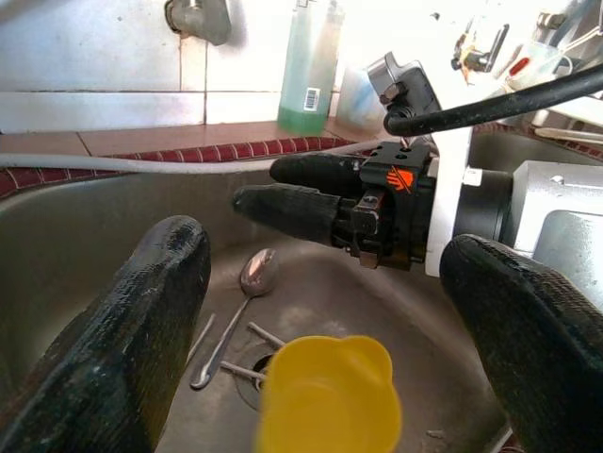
Determine the additional camera distance of pixel (448, 342) over the cup @ (325, 402). I need it in m. Leave out the unit.
0.146
Am I right that pixel (342, 392) is closer to the camera than pixel (308, 138), or not?
Yes
What's the depth to pixel (366, 123) in m? Leave out the unit.
0.521
Quick one: pixel (74, 217) or pixel (431, 59), which is farther out from the camera?
pixel (74, 217)
So how far away from us is pixel (466, 139) in this picture in m? Leave out the unit.
0.148
